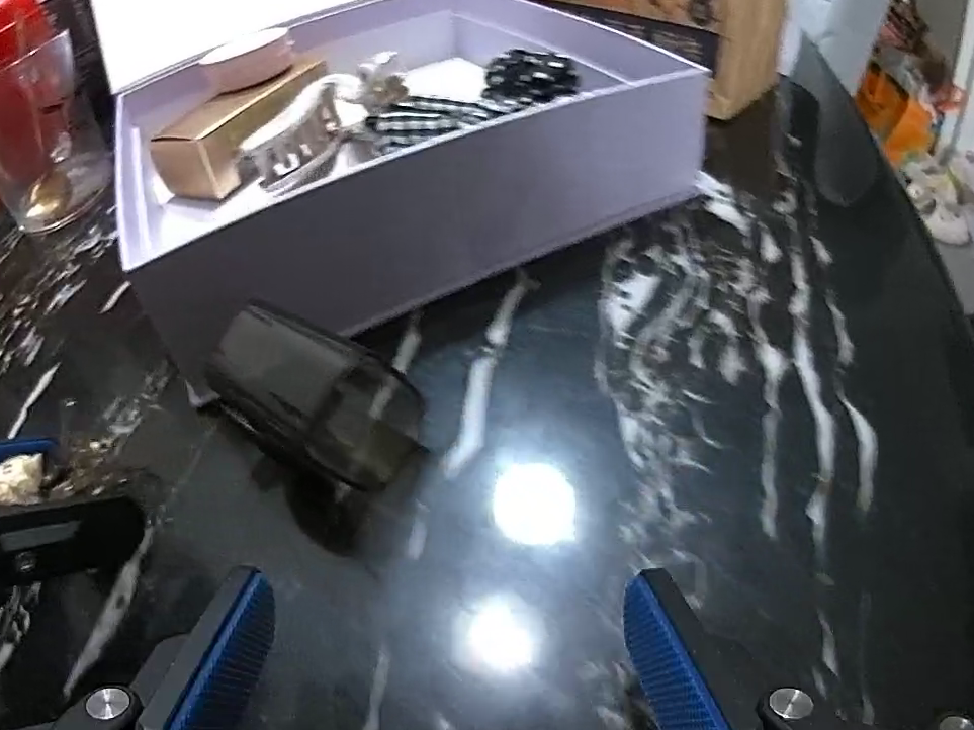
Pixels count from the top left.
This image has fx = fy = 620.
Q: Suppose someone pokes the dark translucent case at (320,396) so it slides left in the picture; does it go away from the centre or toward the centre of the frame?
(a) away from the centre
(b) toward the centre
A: (a) away from the centre
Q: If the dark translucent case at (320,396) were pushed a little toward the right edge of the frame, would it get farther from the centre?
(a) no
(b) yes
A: (a) no
